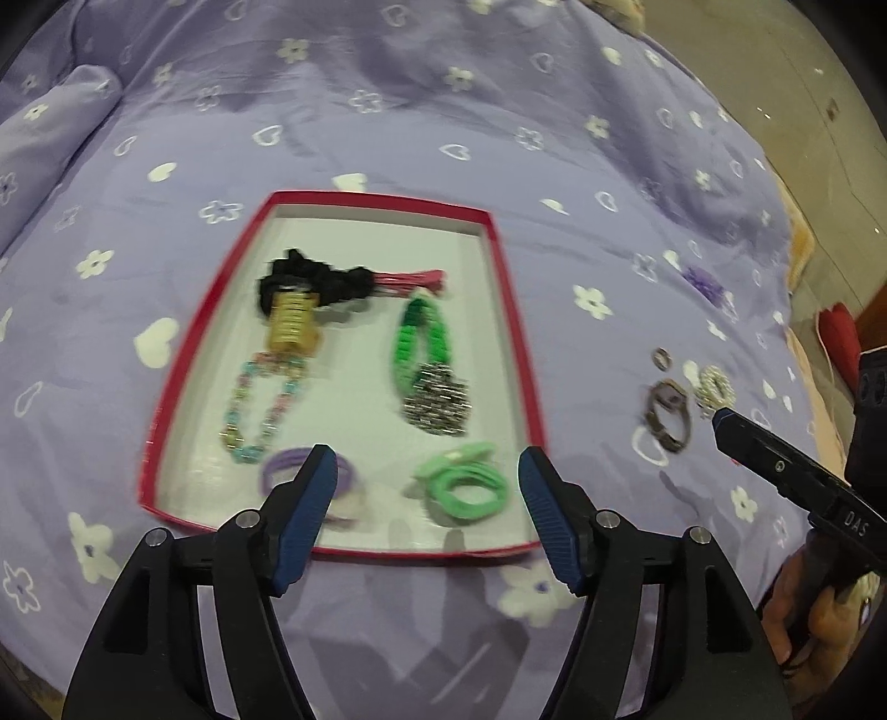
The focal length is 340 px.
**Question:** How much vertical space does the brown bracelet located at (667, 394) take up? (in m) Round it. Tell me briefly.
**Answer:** It's 0.02 m tall.

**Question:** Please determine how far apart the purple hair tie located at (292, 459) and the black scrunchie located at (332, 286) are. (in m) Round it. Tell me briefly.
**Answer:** About 0.11 m.

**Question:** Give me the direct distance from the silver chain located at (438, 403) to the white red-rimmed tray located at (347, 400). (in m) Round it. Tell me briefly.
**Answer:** 0.05 m or so.

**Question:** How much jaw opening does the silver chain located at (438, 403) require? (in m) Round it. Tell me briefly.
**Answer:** Just about 0.04 m.

